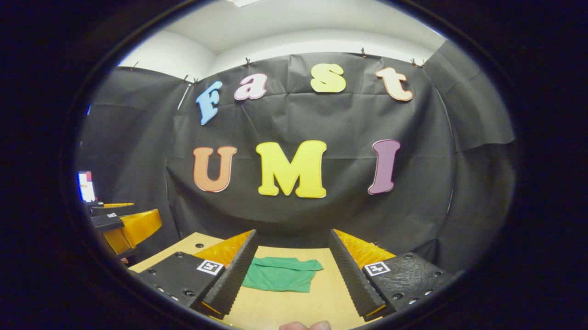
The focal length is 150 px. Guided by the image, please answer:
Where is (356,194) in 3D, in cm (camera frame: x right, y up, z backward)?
(30.5, -14.3, -67.1)

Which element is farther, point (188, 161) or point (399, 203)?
point (188, 161)

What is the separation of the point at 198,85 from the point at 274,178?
138.9 cm

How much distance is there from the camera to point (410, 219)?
0.578 meters

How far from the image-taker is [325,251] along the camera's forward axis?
2.175 ft

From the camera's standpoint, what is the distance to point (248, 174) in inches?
29.75

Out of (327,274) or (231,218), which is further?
(231,218)

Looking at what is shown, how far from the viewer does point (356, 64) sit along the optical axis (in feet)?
2.311

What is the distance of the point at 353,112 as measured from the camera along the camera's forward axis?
0.697 m

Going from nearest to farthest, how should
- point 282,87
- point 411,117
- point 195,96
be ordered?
point 411,117 → point 282,87 → point 195,96

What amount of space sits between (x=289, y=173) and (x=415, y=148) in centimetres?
72.0

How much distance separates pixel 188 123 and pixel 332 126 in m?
1.057

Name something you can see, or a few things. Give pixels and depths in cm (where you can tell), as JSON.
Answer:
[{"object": "shirt", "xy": [280, 273], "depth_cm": 46.1}, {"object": "table", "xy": [321, 298]}]

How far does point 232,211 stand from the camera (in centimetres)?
75.2

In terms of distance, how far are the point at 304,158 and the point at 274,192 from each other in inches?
9.76

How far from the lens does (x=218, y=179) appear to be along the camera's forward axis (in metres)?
0.758

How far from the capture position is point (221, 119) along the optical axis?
0.835 meters

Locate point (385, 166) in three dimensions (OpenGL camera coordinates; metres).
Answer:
(0.450, 0.016, -0.636)
